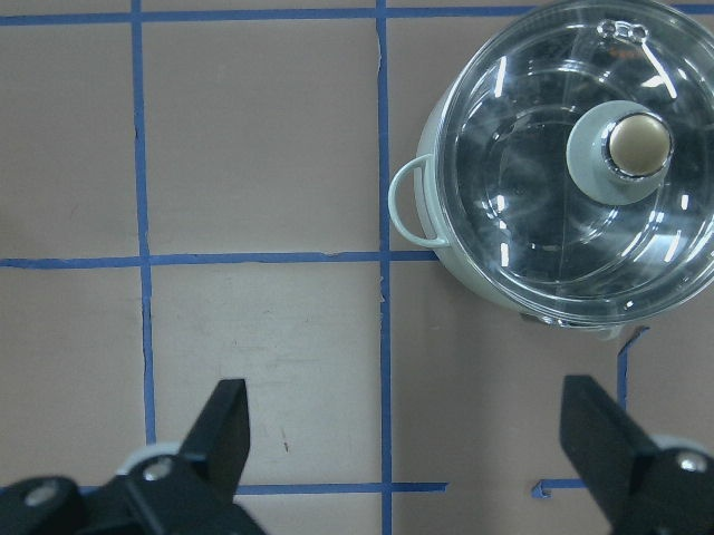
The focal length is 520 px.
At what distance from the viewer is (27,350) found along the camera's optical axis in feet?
1.721

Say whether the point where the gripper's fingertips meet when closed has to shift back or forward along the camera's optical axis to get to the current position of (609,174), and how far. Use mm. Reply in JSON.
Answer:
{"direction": "forward", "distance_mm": 181}

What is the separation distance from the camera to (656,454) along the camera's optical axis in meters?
0.107

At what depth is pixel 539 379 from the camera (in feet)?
1.734

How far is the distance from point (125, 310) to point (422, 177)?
326 millimetres

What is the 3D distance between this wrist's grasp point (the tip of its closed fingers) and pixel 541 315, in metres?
0.267

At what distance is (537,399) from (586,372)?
57 mm

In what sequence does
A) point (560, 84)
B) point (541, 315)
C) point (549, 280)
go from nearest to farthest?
point (541, 315) < point (560, 84) < point (549, 280)

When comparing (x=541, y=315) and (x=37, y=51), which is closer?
(x=541, y=315)

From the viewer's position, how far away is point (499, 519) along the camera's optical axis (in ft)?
1.763

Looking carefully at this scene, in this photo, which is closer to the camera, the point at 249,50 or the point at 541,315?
the point at 541,315

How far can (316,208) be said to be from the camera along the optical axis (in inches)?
20.39

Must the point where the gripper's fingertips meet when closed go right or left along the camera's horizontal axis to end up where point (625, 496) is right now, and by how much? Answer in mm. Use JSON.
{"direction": "right", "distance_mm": 42}

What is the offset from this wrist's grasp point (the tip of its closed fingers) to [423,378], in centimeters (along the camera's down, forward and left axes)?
(7.6, 36.9, -4.6)

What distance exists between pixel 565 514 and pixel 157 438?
1.396ft

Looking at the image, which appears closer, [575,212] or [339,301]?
[575,212]

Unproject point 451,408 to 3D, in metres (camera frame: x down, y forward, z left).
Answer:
(0.145, 0.530, -0.086)

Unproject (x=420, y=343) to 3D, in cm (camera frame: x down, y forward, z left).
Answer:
(7.9, 52.6, -5.4)

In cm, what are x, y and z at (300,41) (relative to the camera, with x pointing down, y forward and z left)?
(-21.9, 50.9, 6.4)

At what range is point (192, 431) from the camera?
0.375 ft

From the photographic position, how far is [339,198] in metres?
0.518

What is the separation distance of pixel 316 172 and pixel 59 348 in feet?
1.030

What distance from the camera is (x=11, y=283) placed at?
52.0cm

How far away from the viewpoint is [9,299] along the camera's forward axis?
521mm

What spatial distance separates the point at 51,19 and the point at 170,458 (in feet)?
1.837

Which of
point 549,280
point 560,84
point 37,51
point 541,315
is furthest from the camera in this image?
point 37,51

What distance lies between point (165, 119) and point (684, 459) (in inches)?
20.43
